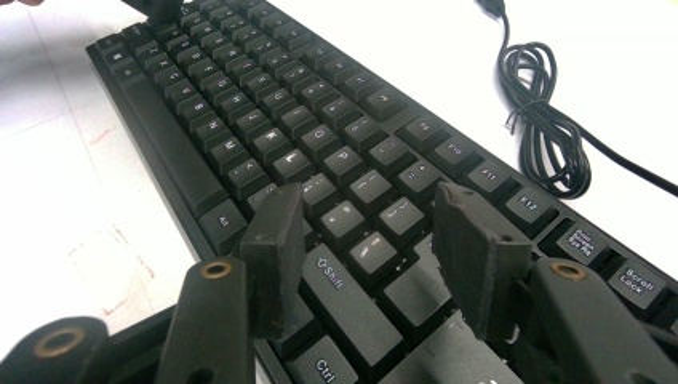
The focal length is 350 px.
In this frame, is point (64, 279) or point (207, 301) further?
point (64, 279)

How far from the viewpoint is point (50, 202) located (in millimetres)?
182

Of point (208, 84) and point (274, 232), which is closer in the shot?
point (274, 232)

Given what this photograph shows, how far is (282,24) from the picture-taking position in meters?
0.230

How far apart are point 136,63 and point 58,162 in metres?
0.078

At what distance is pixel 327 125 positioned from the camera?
0.177m

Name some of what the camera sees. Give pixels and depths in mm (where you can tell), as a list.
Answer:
- keyboard [264,103]: 185 mm
- coiled cable [542,127]

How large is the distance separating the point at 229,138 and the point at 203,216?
4.5 cm

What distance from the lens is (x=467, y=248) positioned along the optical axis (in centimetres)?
7.9

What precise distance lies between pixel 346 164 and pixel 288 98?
0.185 ft

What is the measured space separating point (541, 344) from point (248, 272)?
0.058m

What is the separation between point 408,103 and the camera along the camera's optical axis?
179 millimetres

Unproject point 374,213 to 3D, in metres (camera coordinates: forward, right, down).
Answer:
(0.143, 0.015, 0.009)

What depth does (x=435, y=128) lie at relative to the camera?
16.2 cm

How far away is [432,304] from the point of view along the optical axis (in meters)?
0.118

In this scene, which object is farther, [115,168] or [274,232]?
[115,168]

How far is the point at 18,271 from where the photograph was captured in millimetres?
159

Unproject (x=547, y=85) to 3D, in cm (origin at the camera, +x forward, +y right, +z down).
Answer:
(19.6, 11.9, -6.0)
